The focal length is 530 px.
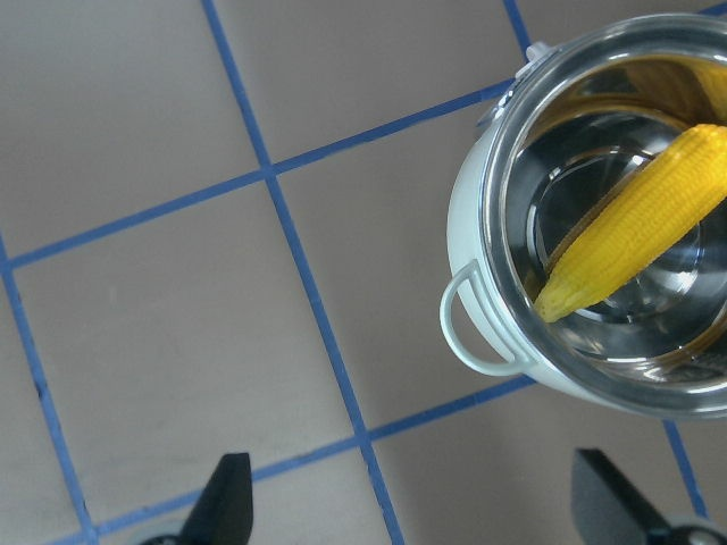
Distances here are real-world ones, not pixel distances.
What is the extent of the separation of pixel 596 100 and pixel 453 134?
4.60 inches

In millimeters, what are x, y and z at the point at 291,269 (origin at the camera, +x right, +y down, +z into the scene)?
(-65, -2, 441)

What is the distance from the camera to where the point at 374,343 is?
1.431 feet

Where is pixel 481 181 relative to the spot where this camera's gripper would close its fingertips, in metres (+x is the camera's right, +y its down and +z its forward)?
(0.054, -0.111, 0.147)

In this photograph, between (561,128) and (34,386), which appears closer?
(561,128)

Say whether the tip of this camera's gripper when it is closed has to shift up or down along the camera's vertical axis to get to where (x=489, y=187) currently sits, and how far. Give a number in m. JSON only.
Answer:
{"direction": "up", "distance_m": 0.107}

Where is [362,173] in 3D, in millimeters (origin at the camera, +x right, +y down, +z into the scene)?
(-5, -83, 444)

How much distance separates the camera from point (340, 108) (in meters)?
0.45

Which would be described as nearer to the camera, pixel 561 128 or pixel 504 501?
pixel 561 128

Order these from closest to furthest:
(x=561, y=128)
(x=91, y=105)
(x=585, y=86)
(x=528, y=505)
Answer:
(x=585, y=86) < (x=561, y=128) < (x=528, y=505) < (x=91, y=105)

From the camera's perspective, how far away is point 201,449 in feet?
1.42

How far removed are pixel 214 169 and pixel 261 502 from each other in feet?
0.92

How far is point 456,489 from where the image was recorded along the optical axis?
0.43 meters

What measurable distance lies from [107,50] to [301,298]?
0.28 meters

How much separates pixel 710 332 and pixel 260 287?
1.122 feet

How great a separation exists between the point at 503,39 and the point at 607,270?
22.6 centimetres

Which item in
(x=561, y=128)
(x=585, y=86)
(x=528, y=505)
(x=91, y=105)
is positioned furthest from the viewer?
(x=91, y=105)

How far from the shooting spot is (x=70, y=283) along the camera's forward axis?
444 millimetres

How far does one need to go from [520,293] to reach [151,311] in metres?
0.30

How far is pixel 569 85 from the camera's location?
0.33 metres

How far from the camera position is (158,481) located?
433 mm

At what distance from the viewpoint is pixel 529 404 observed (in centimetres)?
43.0

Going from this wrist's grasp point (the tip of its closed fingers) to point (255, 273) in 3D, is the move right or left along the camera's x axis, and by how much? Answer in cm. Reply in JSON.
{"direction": "left", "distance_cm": 10.7}

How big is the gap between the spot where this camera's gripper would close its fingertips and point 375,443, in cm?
28.3

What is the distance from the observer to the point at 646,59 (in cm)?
32.9

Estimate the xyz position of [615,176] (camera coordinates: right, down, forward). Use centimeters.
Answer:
(18.8, -7.3, 40.1)

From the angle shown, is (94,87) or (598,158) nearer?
(598,158)
